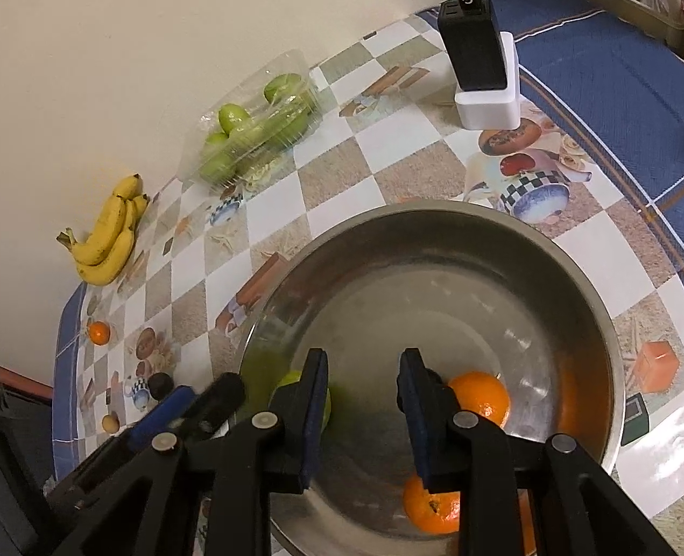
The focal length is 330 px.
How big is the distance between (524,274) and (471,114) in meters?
0.136

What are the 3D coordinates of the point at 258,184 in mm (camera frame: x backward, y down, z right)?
(-338, -100, -91)

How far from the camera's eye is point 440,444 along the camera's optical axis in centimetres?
7.1

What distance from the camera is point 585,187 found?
167 millimetres

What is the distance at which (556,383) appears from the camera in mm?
142

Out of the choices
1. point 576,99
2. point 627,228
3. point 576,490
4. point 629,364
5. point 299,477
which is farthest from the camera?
point 576,99

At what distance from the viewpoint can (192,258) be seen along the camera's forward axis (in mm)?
351

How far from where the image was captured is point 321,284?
228 mm

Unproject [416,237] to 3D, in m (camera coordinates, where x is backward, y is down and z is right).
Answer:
(-0.202, -0.025, 0.046)

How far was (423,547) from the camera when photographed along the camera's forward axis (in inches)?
5.48

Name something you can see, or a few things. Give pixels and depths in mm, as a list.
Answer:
- steel bowl (594, 335): 121 mm

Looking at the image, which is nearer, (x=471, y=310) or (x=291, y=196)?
(x=471, y=310)

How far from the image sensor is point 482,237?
0.175 m

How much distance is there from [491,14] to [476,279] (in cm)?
17.6

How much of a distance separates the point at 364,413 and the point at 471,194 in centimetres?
16.2

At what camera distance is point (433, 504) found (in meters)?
0.124

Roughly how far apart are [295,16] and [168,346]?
0.436 meters

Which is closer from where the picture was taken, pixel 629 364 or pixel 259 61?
pixel 629 364
